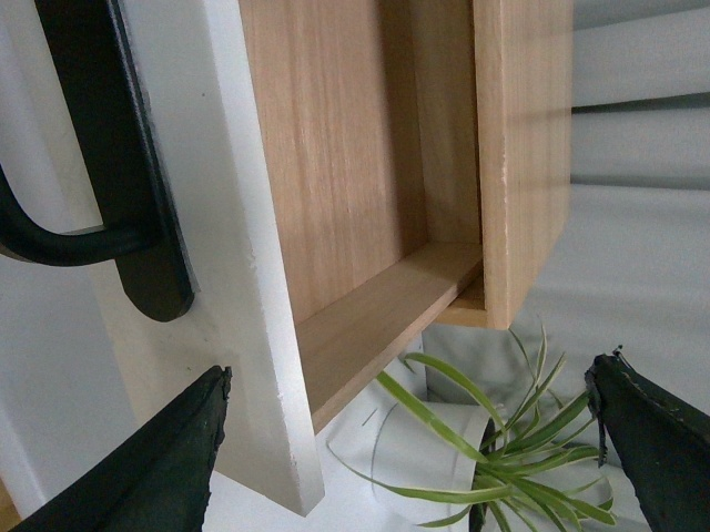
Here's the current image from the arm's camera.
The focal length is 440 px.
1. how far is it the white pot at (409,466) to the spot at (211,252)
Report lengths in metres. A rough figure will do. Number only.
0.48
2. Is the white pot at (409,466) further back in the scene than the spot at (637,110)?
Yes
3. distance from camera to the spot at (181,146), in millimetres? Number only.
88
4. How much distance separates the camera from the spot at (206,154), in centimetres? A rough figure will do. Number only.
9
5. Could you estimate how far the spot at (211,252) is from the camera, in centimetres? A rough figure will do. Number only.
9
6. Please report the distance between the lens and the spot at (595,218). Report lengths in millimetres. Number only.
459
